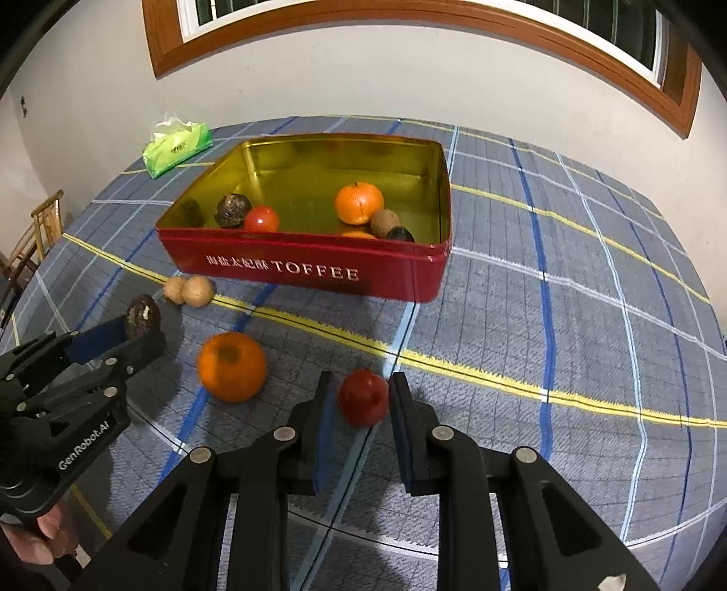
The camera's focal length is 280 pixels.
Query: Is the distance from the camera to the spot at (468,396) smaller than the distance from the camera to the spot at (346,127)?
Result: Yes
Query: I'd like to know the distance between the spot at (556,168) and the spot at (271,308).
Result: I'd say 48.2 cm.
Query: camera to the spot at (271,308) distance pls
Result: Somewhere near 19.0 cm.
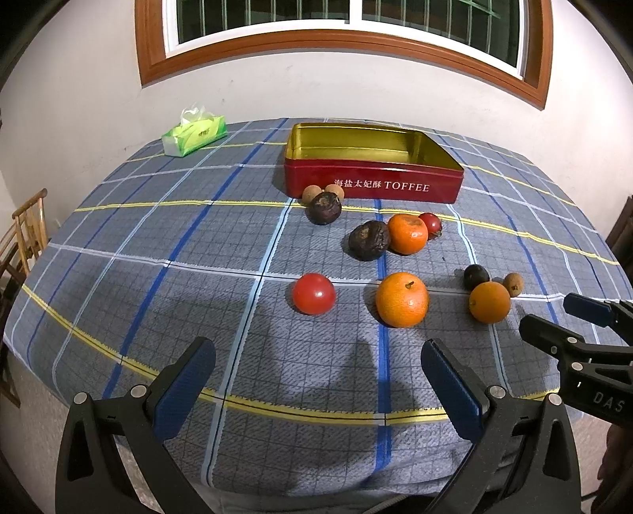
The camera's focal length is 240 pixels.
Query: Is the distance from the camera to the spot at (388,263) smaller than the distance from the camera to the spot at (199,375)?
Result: No
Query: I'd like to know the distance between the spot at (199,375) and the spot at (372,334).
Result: I'd say 12.4 cm.
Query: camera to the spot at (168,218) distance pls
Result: Somewhere near 27.1 cm.
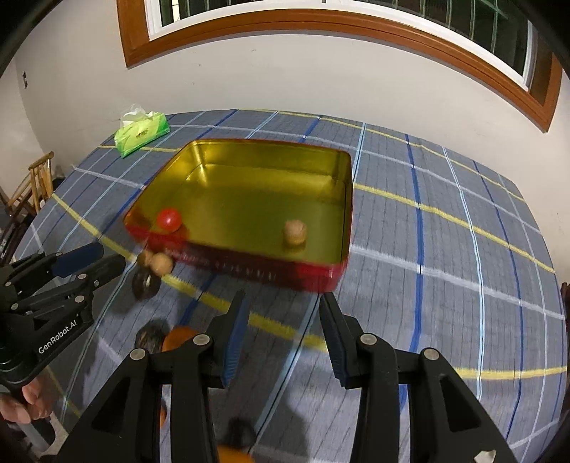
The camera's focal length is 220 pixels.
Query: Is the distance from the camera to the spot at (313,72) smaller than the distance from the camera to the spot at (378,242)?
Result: No
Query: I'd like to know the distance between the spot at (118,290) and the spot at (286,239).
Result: I'd say 20.7 cm.
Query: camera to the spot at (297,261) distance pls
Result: Somewhere near 16.3 cm.
